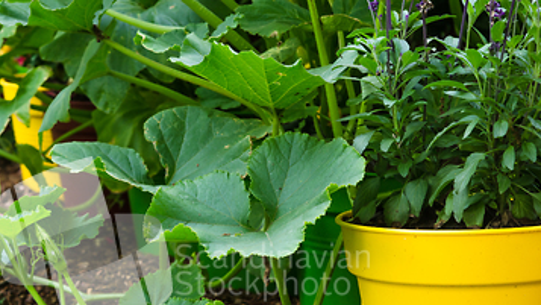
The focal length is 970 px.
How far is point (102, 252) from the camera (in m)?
1.713
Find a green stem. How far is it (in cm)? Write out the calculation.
Pixel: (187, 78)
Endpoints: (105, 41), (267, 114)
Apparent size = sqrt((267 - 105)^2 + (114 - 41)^2) = 178 px
Real size ≈ 22.7 cm
Depth = focal length * real size / apparent size = 970 * 22.7 / 178 = 123.7 cm
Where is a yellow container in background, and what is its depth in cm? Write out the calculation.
Pixel: (31, 129)
Endpoints: (6, 81), (58, 184)
Apparent size = sqrt((58 - 6)^2 + (184 - 81)^2) = 115 px
Real size ≈ 21.0 cm
Depth = focal length * real size / apparent size = 970 * 21.0 / 115 = 177.1 cm
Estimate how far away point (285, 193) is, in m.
1.123
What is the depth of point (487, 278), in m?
1.030
